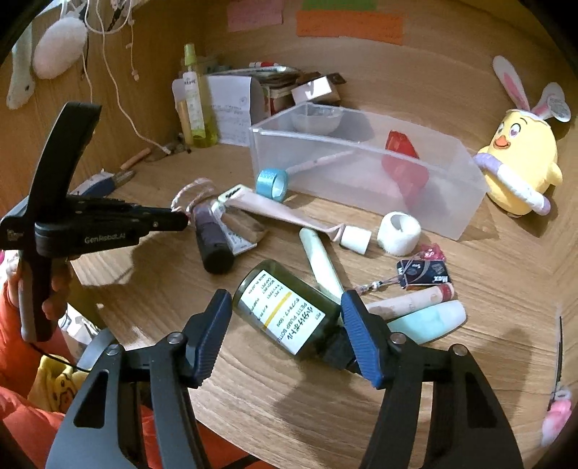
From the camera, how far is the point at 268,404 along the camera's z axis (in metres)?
0.109

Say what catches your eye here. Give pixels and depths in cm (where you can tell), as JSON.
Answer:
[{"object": "clear plastic bin", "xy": [452, 202]}, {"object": "blue tape roll", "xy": [273, 182], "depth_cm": 22.2}, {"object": "dark green bottle", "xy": [285, 307], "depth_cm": 10.9}, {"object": "yellow plush chick", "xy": [524, 159]}]

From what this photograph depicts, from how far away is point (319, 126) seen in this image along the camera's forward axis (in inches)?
13.20

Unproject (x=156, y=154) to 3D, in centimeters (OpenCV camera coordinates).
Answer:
(-27.7, -18.4, 39.9)

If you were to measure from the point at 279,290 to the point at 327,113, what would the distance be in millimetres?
309

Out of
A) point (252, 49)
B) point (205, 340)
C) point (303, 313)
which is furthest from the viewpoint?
point (252, 49)

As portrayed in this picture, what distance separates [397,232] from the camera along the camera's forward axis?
0.174 m

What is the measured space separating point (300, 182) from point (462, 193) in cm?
17.6

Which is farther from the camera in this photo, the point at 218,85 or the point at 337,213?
the point at 218,85

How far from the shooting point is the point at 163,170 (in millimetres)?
343

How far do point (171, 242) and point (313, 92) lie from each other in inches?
13.12

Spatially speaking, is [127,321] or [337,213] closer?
[127,321]

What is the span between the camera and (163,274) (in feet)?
0.600

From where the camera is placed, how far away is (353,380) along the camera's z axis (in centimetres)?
11.7

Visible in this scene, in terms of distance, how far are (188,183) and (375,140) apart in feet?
0.959

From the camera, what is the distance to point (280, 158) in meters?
0.232

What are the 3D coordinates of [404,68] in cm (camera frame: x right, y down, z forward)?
(21.6, -31.2, 27.1)

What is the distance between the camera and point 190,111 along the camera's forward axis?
34.5 cm
